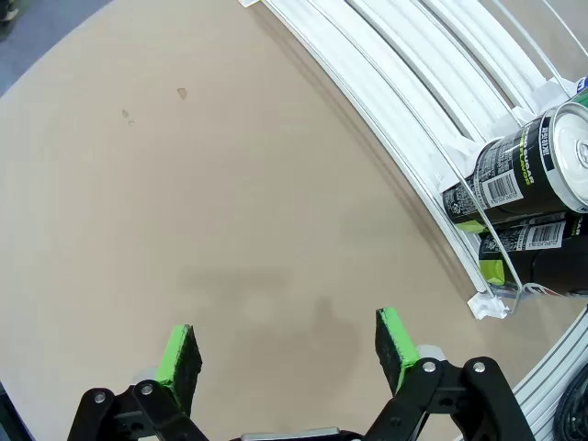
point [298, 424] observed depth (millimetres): 243
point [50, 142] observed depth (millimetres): 272
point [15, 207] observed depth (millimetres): 266
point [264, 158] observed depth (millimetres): 264
